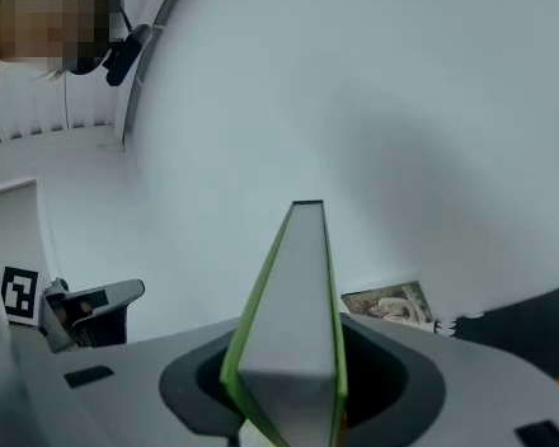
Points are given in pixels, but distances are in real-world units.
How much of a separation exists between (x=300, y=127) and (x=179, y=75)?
92.3 cm

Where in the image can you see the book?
(297, 313)

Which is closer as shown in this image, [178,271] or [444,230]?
[444,230]

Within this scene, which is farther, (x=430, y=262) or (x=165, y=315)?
(x=165, y=315)

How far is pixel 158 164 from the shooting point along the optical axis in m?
1.30

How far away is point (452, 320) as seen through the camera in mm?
319

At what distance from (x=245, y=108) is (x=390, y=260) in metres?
0.65

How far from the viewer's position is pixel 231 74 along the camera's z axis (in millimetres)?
610

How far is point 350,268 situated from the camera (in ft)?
1.61

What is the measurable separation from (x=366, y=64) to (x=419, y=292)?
0.54 metres

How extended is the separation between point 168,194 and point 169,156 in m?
0.27

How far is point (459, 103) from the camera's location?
0.783 ft

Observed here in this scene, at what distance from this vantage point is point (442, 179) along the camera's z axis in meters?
0.30

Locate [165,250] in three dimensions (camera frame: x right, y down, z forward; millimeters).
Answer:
(-1067, 251, 1680)

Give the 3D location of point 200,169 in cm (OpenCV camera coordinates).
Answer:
(-38.5, -25.8, 88.6)

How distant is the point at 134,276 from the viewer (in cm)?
155.6

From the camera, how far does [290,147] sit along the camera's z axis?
0.53m

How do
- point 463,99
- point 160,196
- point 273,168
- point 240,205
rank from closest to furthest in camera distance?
point 463,99 → point 273,168 → point 240,205 → point 160,196
